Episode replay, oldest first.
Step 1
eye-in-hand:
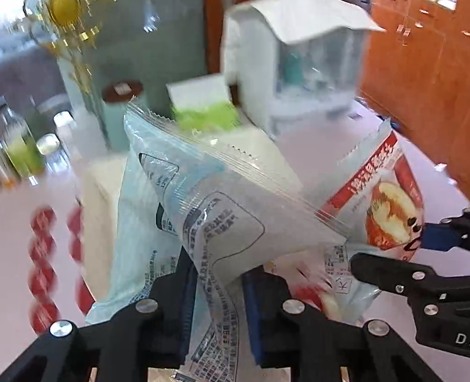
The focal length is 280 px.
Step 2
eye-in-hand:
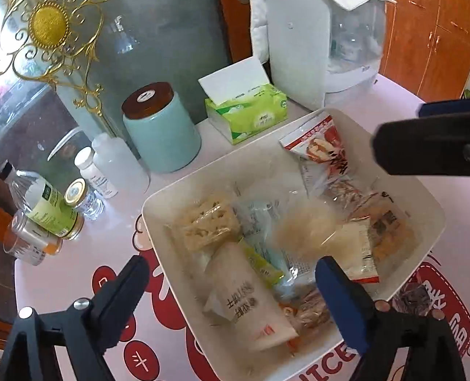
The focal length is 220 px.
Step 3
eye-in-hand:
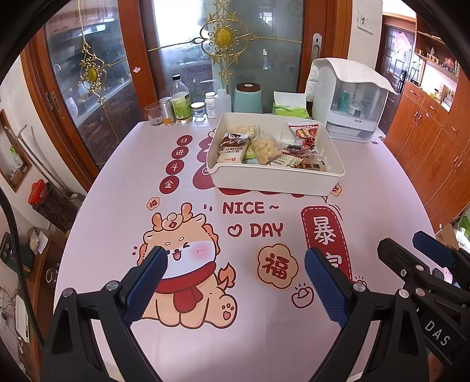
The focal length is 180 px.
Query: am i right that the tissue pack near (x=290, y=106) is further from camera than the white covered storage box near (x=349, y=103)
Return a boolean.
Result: True
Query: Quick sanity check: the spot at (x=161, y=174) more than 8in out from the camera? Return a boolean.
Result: True
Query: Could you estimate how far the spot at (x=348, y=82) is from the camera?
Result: 15.9in.
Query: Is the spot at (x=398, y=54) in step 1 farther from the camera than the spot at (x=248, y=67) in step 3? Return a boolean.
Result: True
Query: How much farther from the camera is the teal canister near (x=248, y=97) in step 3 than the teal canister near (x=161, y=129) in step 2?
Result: 9.4in.
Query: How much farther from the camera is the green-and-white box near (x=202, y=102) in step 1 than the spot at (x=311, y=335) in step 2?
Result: 14.5in.
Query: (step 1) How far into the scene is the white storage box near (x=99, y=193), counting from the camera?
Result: 17.1in.
